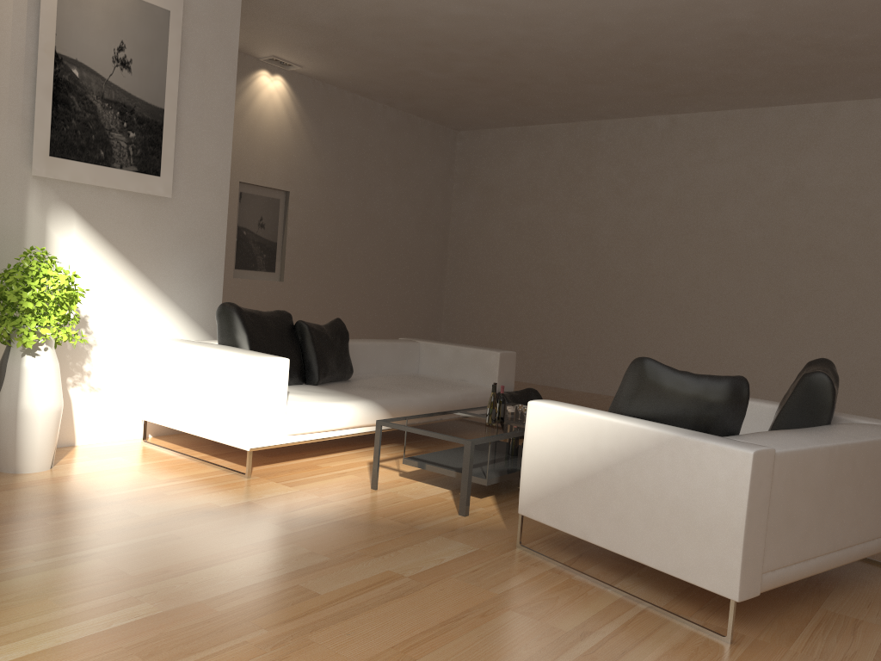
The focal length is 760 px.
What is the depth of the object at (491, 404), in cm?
482.3
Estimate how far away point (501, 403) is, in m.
4.888
